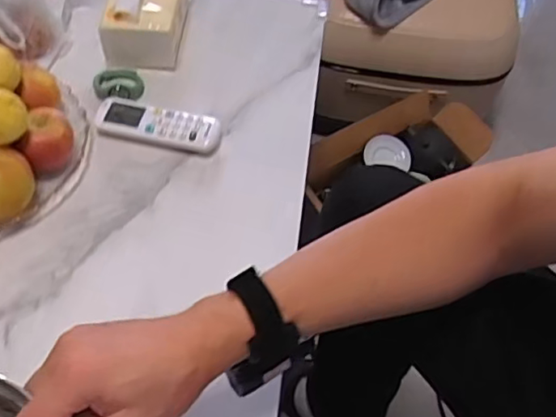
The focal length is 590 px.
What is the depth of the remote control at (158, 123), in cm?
68.9
